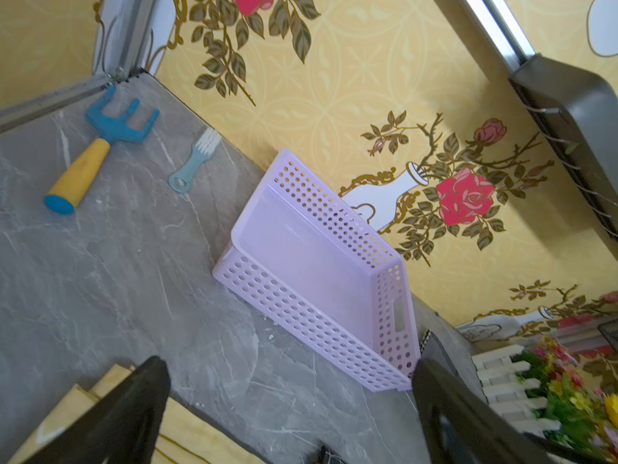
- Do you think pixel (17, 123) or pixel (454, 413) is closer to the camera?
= pixel (454, 413)
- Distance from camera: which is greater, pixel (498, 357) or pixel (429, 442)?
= pixel (498, 357)
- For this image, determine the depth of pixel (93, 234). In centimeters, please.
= 25.6
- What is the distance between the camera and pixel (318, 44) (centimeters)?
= 41.3
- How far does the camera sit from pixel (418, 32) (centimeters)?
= 39.9
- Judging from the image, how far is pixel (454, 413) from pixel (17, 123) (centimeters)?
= 45.8
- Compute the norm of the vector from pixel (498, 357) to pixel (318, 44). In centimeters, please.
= 80.8
